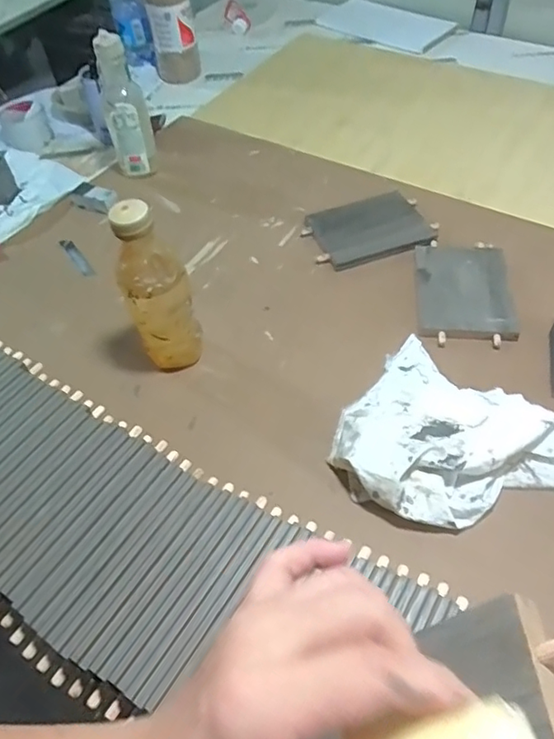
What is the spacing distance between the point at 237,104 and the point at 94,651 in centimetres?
99.3

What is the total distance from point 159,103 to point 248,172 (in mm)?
326

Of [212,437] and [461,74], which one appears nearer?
[212,437]

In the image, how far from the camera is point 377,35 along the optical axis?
1.231m

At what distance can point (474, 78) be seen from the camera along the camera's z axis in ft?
3.568

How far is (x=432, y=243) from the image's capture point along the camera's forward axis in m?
0.784

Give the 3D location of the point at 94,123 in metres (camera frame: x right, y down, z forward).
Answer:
(-0.322, -0.433, 1.005)

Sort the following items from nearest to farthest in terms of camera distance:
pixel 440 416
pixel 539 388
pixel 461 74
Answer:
pixel 440 416
pixel 539 388
pixel 461 74

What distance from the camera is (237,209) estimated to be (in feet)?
2.878

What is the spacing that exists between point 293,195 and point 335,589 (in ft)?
2.578

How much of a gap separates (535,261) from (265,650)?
71.1 cm

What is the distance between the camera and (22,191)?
936 millimetres

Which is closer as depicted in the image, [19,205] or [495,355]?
[495,355]

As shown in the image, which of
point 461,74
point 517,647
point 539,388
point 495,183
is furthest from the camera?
point 461,74

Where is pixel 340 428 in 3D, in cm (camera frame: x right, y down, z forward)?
(6.5, 6.1, 58.9)

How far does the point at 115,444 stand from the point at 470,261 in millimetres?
514

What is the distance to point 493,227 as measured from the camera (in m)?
0.806

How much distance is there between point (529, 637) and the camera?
0.796 ft

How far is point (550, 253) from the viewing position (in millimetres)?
777

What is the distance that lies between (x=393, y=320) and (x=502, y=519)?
0.267m

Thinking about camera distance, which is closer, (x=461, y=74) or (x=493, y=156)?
(x=493, y=156)

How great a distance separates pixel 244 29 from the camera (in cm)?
130.2

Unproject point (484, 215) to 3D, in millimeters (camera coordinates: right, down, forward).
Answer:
(300, -222, 825)
